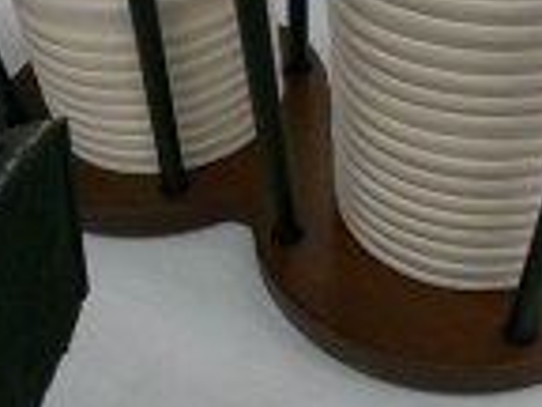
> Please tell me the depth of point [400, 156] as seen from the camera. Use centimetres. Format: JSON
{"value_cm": 17.7}
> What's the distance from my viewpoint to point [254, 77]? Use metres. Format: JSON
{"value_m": 0.176}
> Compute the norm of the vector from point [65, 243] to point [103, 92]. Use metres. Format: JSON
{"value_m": 0.125}
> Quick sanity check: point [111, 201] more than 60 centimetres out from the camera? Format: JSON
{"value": false}
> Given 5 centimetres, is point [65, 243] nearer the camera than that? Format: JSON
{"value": false}
